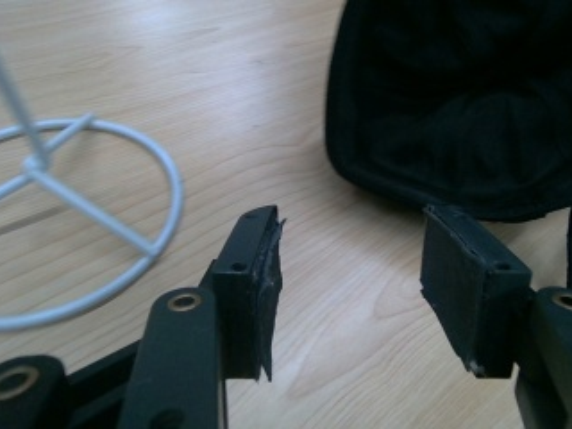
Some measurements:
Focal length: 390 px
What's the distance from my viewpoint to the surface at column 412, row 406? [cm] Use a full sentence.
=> The surface at column 412, row 406 is at a depth of 16.5 centimetres.
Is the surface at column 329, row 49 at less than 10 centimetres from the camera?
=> No.
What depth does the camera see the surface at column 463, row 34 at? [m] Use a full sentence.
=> The depth of the surface at column 463, row 34 is 0.196 metres.
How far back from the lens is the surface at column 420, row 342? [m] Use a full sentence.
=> In camera coordinates, the surface at column 420, row 342 has a depth of 0.183 metres.
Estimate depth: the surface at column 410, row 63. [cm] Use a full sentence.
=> The estimated depth of the surface at column 410, row 63 from the camera is 20.4 centimetres.
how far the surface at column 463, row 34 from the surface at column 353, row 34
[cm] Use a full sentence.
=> The surface at column 463, row 34 and the surface at column 353, row 34 are 5.9 centimetres apart.
